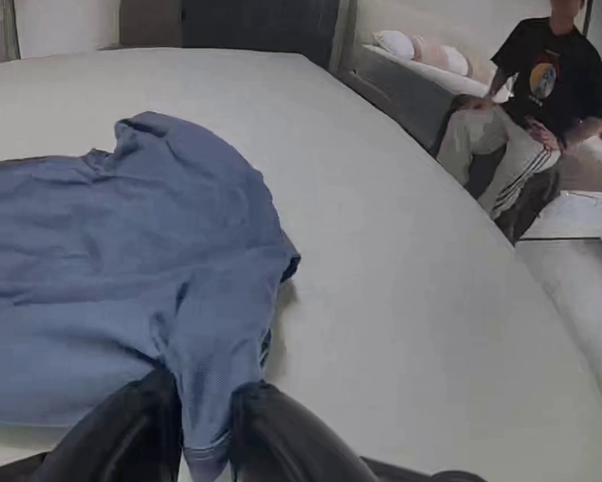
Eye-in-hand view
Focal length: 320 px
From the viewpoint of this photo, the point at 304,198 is 38 cm away.
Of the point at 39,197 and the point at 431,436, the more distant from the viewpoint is the point at 39,197.
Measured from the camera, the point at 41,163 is 30 cm away.
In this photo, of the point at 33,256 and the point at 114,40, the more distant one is the point at 114,40.
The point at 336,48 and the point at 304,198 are 285 cm apart.
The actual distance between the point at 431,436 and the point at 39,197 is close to 42 cm.
